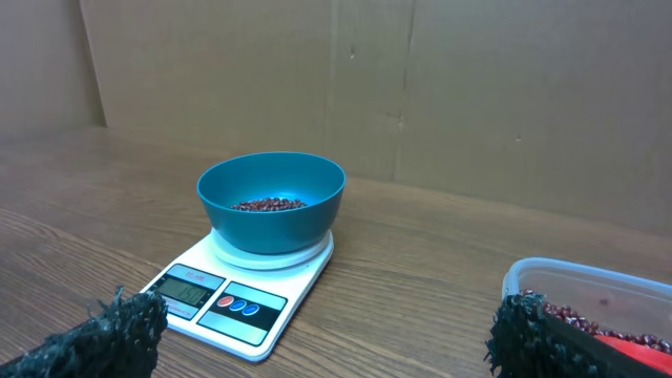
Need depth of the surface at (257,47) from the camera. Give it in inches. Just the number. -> 26.3
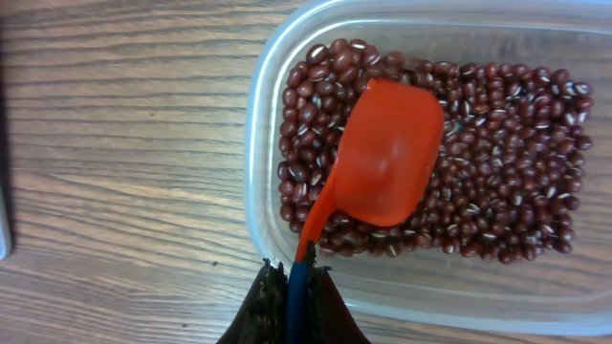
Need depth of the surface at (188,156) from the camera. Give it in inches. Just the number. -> 7.6
